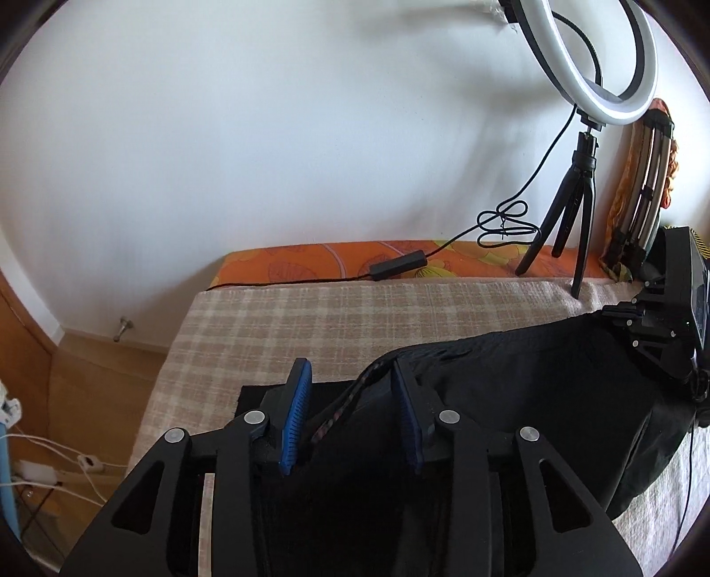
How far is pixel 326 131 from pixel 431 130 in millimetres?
120

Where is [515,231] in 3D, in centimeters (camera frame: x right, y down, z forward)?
(21.4, -8.2, 30.0)

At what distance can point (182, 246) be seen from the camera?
1.267ft

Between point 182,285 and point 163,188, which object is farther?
point 182,285

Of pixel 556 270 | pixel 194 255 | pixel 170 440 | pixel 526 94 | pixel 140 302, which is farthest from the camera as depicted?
pixel 140 302

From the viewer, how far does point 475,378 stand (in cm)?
18.4

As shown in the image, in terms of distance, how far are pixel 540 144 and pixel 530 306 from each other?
20.8 centimetres

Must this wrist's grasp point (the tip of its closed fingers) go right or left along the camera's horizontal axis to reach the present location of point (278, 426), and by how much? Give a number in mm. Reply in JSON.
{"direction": "left", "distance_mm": 22}

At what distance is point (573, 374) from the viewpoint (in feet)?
0.554

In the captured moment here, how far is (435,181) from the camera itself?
30.4 cm

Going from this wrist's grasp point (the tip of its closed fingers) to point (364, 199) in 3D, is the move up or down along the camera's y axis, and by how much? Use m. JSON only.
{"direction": "up", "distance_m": 0.155}

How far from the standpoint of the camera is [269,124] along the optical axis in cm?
26.0

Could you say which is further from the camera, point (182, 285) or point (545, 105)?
point (182, 285)

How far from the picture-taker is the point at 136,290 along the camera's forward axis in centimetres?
46.9

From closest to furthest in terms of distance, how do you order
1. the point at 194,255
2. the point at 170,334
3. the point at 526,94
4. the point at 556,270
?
the point at 526,94
the point at 556,270
the point at 194,255
the point at 170,334

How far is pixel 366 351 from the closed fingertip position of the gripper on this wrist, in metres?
0.114

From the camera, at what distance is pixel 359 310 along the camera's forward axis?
280mm

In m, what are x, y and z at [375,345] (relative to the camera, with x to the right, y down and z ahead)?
(0.023, 0.046, 0.247)

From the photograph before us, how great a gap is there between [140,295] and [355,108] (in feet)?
1.873

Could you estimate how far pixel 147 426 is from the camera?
0.192m

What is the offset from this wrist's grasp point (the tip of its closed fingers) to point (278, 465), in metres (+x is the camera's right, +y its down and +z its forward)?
(-0.020, 0.014, -0.066)

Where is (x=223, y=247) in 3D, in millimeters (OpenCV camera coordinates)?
(-198, -75, 390)

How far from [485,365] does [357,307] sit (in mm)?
141

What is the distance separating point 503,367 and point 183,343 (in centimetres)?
32.2

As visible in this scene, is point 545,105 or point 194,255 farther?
point 194,255

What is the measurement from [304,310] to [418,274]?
0.141 meters

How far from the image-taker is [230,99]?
0.233 meters
